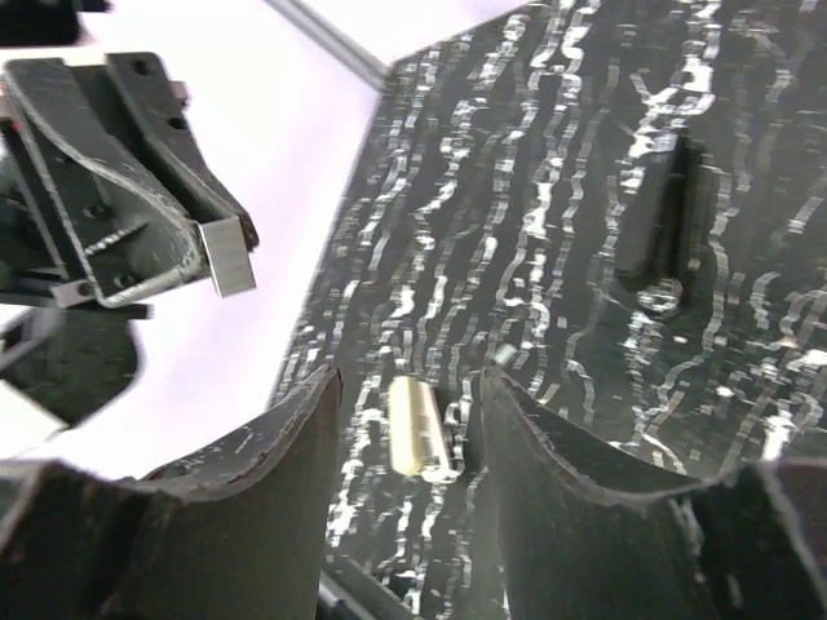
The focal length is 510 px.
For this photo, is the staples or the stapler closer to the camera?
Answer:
stapler
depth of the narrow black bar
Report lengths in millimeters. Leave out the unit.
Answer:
354
